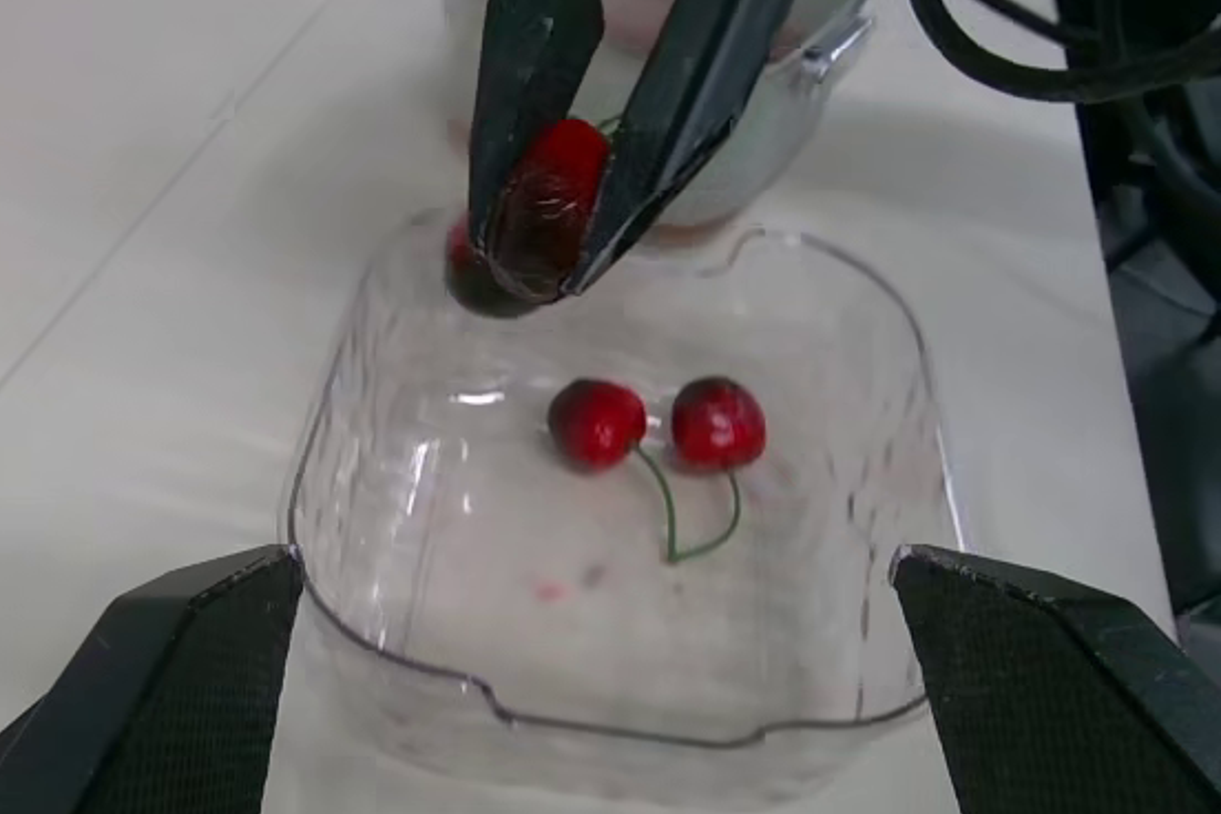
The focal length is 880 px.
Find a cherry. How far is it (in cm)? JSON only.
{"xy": [593, 419], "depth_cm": 27.6}
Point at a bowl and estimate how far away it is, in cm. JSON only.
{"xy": [514, 631], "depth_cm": 25.4}
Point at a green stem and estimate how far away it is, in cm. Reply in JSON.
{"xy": [677, 554], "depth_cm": 27.4}
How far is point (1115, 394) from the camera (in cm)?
33.6
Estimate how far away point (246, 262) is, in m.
0.334
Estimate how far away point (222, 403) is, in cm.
29.4
